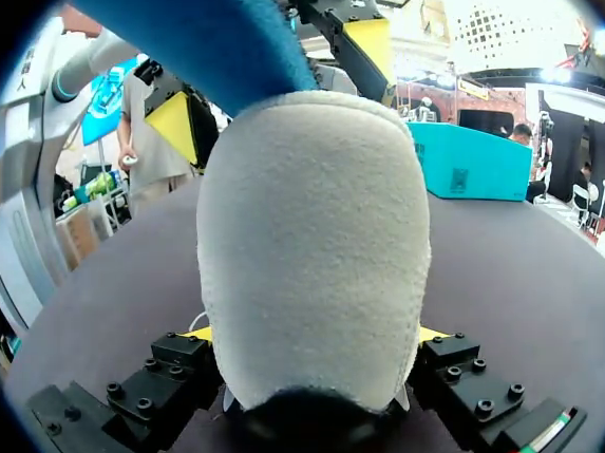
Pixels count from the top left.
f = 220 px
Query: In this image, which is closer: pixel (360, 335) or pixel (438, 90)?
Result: Pixel (360, 335) is closest.
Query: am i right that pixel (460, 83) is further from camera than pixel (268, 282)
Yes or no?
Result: Yes
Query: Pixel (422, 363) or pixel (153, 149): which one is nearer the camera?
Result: The nearer one is pixel (422, 363).
